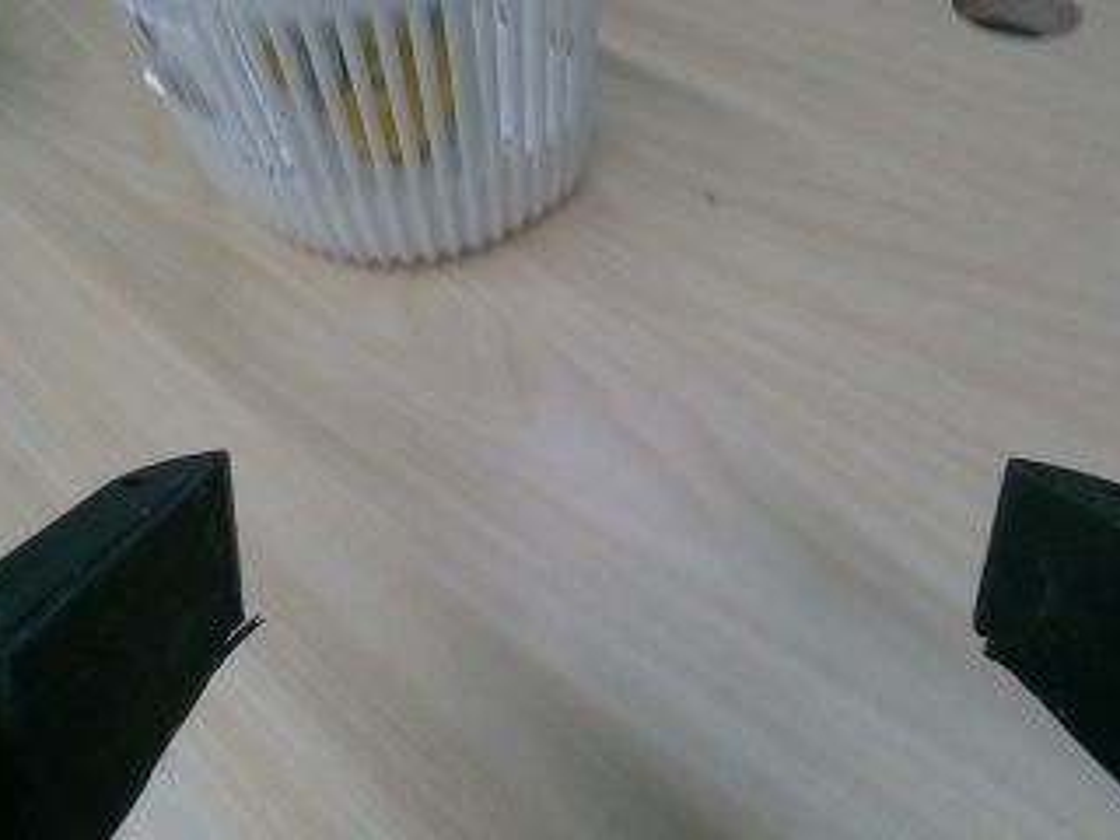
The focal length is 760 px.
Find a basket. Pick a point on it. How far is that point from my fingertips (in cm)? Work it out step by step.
Where the fingertips would meet: at (591, 464), depth ≈ 11.2 cm
Basket: at (376, 120), depth ≈ 19.4 cm
Forward = object depth - fingertip depth = 19.4 - 11.2 = 8.2 cm
Right of the fingertips ≈ -4.8 cm
Down from the fingertips ≈ -8.3 cm
Distance = sqrt(forward^2 + right^2 + down^2) = sqrt(8.2^2 + (-4.8)^2 + (-8.3)^2) = 12.6 cm
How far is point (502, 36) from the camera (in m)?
0.191
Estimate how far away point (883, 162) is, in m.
0.256
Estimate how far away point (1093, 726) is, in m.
0.072
